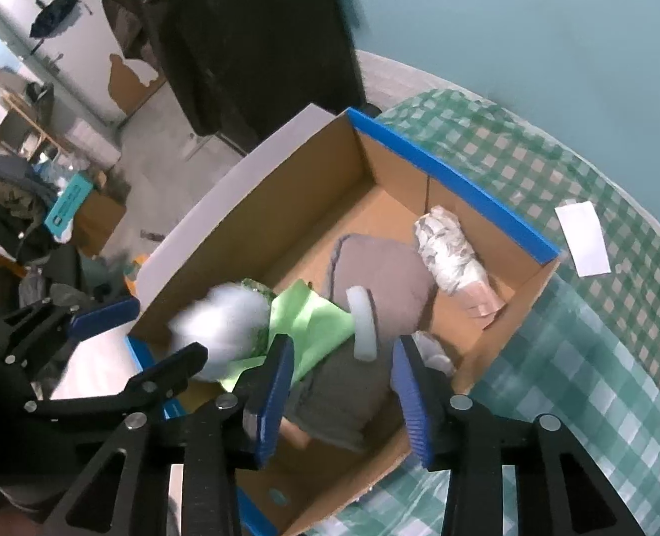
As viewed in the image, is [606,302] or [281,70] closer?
[606,302]

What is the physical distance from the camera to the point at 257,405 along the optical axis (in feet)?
0.260

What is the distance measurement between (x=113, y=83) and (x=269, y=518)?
2900 mm

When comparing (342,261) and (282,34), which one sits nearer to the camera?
(342,261)

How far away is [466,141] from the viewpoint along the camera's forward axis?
2.409 ft

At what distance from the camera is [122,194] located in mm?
1636

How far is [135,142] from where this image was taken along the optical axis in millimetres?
1811

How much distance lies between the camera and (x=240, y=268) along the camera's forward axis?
314mm

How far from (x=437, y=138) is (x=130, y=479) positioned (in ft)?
2.844

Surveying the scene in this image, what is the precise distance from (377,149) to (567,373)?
12.08 inches

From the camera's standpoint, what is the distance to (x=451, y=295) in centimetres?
26.6

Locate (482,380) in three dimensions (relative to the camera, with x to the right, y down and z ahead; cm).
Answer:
(14.8, 11.1, 26.1)

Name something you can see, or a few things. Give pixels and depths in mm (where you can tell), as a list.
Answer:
- white paper slip [582,238]: 554 mm
- grey-brown cloth [384,268]: 295 mm
- white foam strip [362,323]: 272 mm
- desk [604,393]

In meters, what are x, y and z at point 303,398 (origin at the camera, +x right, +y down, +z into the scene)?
(-0.023, 0.109, 0.241)

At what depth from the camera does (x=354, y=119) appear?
26.8cm

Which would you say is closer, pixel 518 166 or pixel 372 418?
pixel 372 418

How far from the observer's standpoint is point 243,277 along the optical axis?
32.8cm

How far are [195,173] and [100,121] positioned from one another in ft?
4.623
